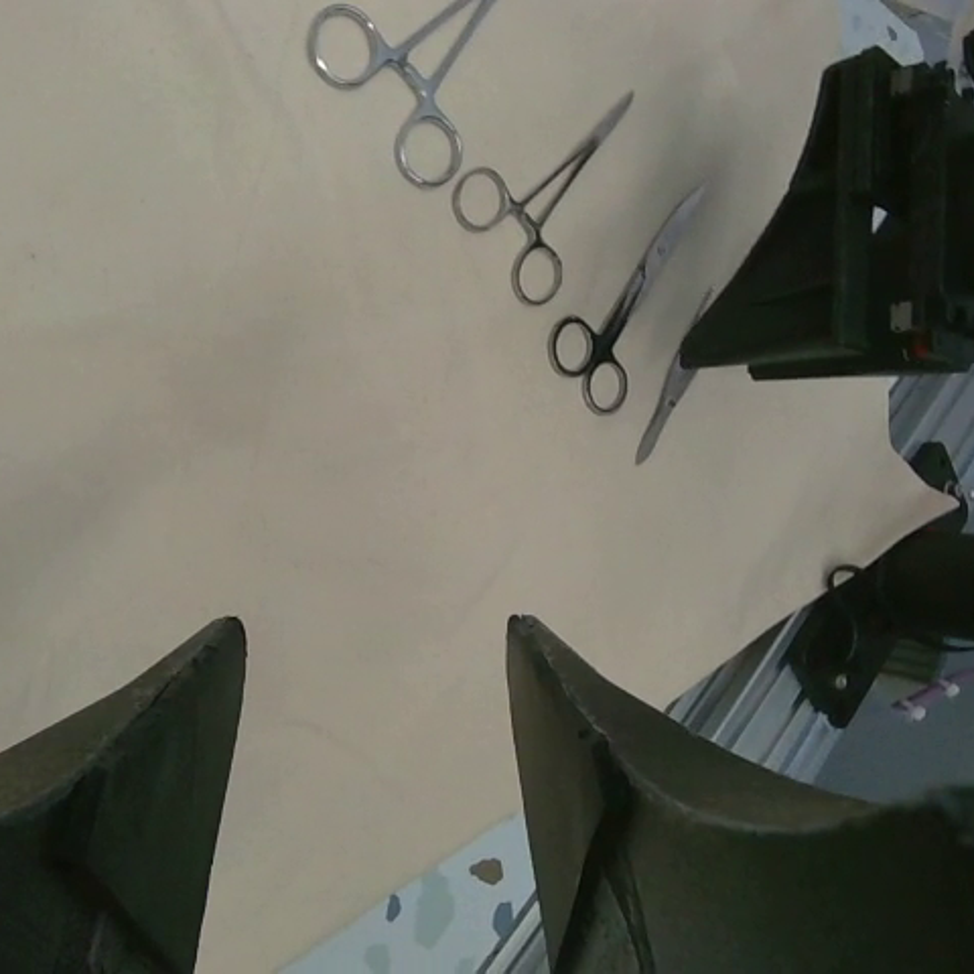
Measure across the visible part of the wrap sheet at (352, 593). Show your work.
Physical size ≈ 31.6 cm
Edge pixels: (352, 94), (352, 916)
Apparent size = 916 - 94 = 822 px
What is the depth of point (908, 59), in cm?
50.3
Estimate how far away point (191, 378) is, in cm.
26.8
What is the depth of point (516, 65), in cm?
33.5
